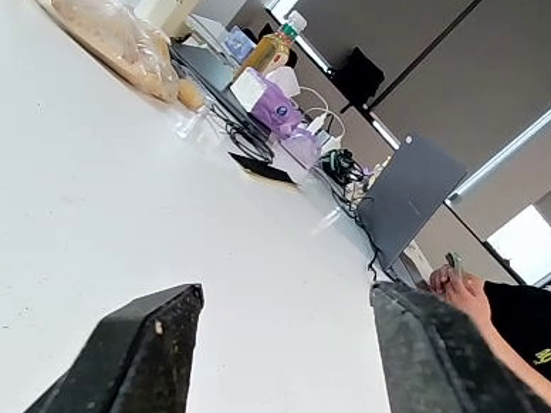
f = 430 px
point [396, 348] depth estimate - 8.0 centimeters.
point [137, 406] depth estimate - 6.1 centimeters.
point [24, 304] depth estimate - 19.2 centimeters.
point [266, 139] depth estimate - 84.1 centimeters.
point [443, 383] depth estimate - 6.0 centimeters.
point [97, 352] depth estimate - 6.5 centimeters.
